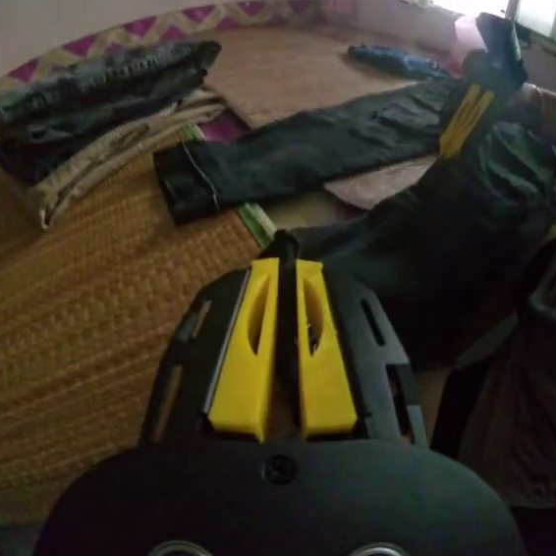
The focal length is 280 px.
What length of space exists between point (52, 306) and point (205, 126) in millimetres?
488

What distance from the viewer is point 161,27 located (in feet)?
5.153

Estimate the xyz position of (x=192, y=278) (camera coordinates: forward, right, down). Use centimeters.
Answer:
(30.8, -9.8, 0.1)

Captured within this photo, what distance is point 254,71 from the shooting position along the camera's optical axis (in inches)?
32.14

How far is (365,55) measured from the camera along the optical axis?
92.2cm

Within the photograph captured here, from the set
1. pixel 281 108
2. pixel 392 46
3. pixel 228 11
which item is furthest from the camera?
pixel 228 11

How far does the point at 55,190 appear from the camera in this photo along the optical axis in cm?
35.3

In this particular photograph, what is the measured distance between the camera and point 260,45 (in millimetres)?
1147

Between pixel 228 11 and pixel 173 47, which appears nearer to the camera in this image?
pixel 173 47

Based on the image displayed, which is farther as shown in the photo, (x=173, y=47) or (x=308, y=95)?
(x=308, y=95)

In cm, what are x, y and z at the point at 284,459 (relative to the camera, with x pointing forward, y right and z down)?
(5.3, 0.1, 3.9)

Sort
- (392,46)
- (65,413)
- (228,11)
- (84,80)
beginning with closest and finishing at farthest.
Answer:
1. (65,413)
2. (84,80)
3. (392,46)
4. (228,11)

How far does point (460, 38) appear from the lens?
96.7 cm

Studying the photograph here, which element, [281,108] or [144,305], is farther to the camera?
[281,108]

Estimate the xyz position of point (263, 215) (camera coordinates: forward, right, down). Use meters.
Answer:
(0.370, -0.020, -0.084)

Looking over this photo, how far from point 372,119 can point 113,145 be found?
0.570 metres

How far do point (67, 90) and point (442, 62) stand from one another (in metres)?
1.869

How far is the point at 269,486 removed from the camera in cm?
4.7

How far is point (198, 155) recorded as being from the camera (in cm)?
43.0

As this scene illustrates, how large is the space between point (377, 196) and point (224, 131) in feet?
1.218

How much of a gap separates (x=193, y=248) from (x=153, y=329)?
11.2cm

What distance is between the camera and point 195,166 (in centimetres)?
41.4

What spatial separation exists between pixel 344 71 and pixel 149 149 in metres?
0.793
